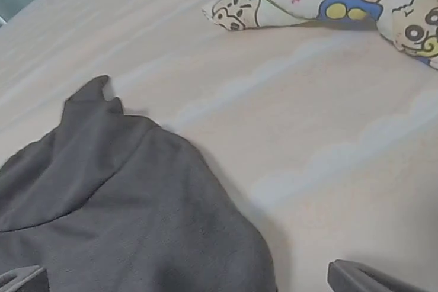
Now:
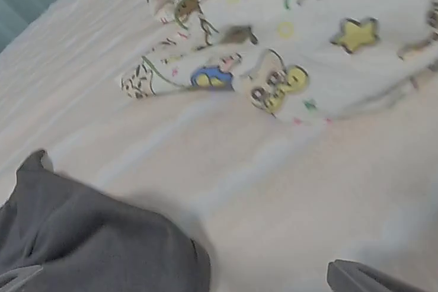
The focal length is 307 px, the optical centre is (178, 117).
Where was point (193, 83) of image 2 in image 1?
[321, 13]
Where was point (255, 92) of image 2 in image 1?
[410, 31]
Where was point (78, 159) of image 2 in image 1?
[150, 93]
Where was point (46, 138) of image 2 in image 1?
[104, 70]
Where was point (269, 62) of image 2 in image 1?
out of view
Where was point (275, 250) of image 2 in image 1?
out of view
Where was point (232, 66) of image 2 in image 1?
out of view
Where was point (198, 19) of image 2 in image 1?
out of view
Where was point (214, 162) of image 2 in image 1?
[354, 108]
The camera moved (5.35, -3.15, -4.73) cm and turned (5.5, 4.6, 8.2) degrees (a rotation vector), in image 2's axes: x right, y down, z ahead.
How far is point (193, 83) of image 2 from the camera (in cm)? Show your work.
Same point in image 1: (321, 13)
Lens distortion: too large to triangulate
Depth ≈ 23.1 cm
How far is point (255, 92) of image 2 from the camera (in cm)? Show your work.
Same point in image 1: (410, 31)
Lens distortion: too large to triangulate
Depth ≈ 19.3 cm
